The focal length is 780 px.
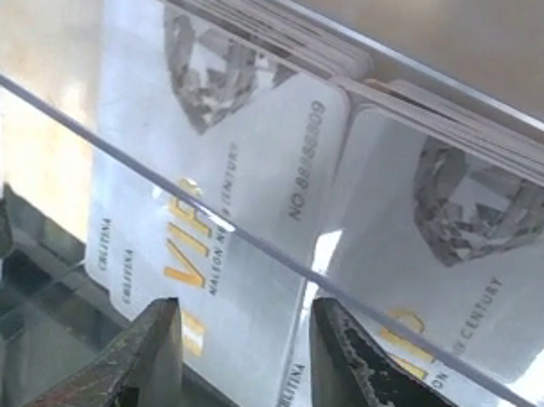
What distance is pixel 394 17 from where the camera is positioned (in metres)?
0.141

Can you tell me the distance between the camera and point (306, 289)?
153 mm

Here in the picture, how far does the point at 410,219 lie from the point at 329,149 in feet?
0.061

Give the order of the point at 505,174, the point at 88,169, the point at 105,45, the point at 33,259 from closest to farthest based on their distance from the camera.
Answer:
the point at 505,174 < the point at 105,45 < the point at 88,169 < the point at 33,259

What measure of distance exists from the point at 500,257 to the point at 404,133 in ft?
0.086

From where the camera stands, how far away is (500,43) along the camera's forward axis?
13.3cm

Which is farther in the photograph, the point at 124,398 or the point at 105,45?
the point at 105,45

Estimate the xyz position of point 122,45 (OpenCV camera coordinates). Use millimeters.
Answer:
(-30, -32, 157)

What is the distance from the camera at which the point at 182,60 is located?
0.489 feet

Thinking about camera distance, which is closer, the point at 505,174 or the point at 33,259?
the point at 505,174

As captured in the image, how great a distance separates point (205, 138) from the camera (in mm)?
152

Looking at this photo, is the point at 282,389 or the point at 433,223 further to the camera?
the point at 282,389

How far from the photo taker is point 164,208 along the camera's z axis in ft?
0.543

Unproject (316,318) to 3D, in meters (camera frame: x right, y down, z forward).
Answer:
(0.008, 0.020, 0.134)

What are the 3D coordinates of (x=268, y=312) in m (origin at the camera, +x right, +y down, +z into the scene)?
(-0.001, 0.023, 0.163)

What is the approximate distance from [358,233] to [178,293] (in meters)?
0.053

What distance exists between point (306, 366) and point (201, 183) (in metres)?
0.045

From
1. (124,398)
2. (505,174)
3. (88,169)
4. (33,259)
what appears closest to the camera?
(124,398)

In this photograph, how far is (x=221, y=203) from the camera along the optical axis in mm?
155

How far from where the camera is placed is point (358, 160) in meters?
0.135

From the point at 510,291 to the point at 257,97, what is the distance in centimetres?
5.6

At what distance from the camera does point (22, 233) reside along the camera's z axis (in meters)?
0.246

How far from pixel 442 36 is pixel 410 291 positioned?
0.150 feet
